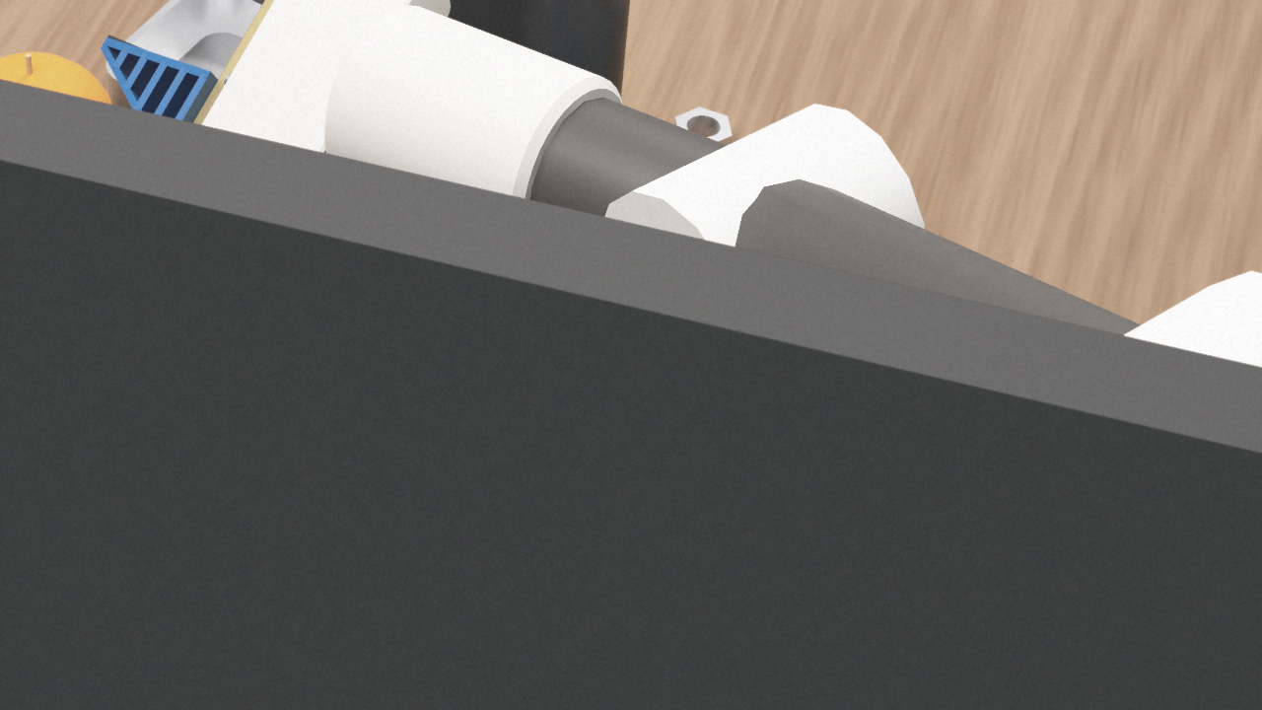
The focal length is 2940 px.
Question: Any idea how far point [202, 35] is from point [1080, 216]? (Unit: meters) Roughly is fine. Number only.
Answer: 0.4

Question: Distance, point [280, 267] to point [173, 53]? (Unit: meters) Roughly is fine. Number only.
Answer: 1.0

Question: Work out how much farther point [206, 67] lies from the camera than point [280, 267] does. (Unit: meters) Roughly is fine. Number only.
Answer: 0.9

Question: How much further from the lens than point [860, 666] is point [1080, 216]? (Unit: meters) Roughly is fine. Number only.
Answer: 0.9

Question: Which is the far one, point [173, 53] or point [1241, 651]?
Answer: point [173, 53]

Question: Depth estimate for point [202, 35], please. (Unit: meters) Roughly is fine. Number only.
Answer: 1.5

